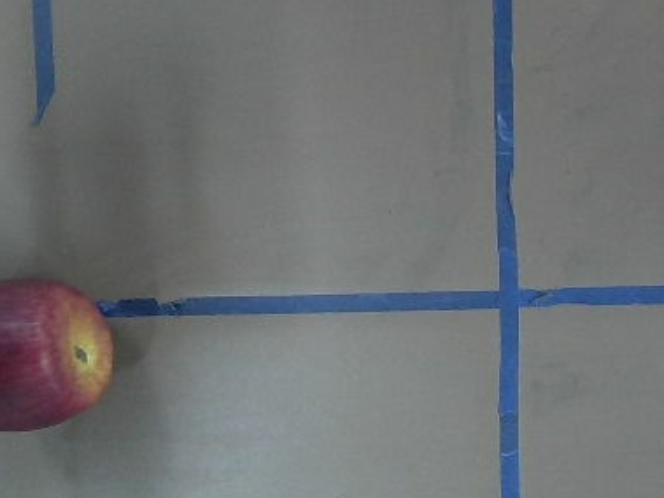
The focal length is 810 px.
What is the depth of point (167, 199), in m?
0.439
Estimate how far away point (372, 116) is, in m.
0.430
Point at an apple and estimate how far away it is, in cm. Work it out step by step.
Pixel: (21, 349)
Opposite edges: (21, 279), (21, 430)
Span in the image = 430 - 279 = 151 px
Actual span ~ 7.4 cm
Distance = focal length * actual span / span in the image = 810 * 7.4 / 151 = 39.7 cm
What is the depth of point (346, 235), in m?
0.437
